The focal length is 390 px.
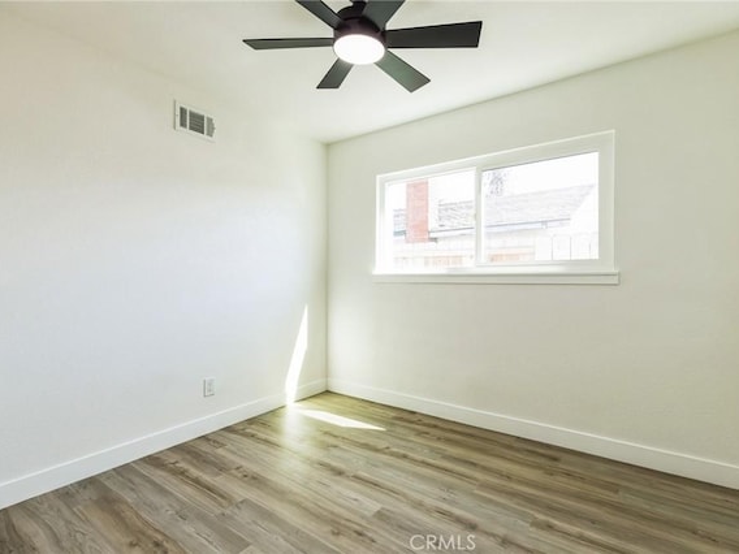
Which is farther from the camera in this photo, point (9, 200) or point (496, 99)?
point (496, 99)

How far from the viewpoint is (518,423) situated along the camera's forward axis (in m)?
2.78

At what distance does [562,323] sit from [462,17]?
193 centimetres

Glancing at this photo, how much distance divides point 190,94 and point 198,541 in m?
2.69

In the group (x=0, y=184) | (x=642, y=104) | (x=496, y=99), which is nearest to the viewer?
(x=0, y=184)

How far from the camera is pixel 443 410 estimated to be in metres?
3.15

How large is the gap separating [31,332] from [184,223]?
105 cm

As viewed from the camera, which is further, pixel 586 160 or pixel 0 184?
pixel 586 160

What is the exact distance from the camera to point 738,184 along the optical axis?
209cm

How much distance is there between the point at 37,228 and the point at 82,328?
1.91 feet

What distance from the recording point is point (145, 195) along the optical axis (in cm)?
251

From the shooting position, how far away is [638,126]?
236 centimetres

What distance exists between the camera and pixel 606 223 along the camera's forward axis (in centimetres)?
250

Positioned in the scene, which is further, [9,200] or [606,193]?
[606,193]

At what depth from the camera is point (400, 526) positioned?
1.81 m

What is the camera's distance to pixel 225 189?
299 centimetres

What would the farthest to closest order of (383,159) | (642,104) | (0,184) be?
(383,159)
(642,104)
(0,184)

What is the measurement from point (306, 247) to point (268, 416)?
1.51 metres

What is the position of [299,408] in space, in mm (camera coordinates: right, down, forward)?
(-599, 1138, 3387)

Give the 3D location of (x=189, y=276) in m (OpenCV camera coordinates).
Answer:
(-1.26, 0.00, 2.75)

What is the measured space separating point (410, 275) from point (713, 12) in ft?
7.71

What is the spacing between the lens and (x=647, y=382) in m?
2.34

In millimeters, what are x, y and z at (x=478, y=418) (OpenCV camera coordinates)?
(826, 1072, 2973)
